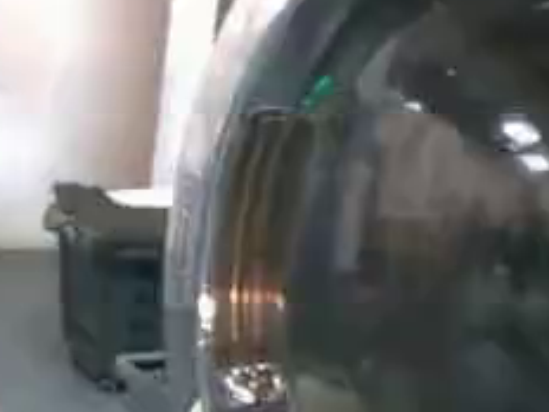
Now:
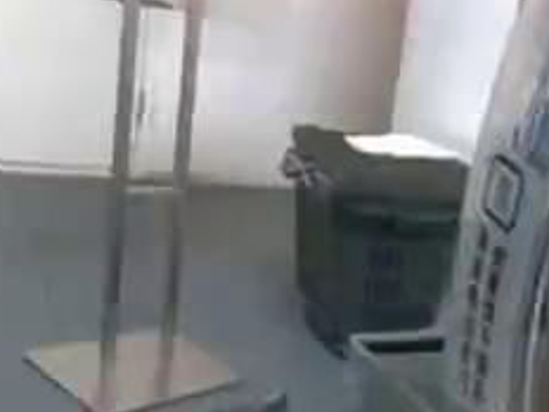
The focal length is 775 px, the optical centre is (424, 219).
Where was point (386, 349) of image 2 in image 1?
[149, 366]
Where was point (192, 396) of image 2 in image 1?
out of view
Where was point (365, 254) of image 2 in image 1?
[129, 294]
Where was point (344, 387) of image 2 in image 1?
out of view
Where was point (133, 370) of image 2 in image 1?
out of view
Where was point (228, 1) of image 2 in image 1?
out of view
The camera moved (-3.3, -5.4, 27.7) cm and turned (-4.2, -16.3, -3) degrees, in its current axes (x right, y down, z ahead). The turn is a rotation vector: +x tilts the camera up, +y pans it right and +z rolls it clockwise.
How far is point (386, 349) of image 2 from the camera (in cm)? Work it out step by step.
Match in image 1: (149, 366)
Lens distortion: small
With the camera's turn undone = (149, 366) rotated by (4.2, 16.3, 3) degrees = (376, 293)
Shift in y = 293 - 349 = -56 px
Pixels from centre = 293 - 219 = 74 px
Depth = (focal length * move down - pixels from centre * move ahead) / shift = (775 * (-5.4) - 74 * 27.7) / (-56) = (-4185 - 2049.8) / (-56) = -6234.8 / (-56) = 111.3 cm
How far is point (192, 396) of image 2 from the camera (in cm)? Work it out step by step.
Match in image 1: out of view, so can't triangulate
Depth by eye ≈ 137.2 cm
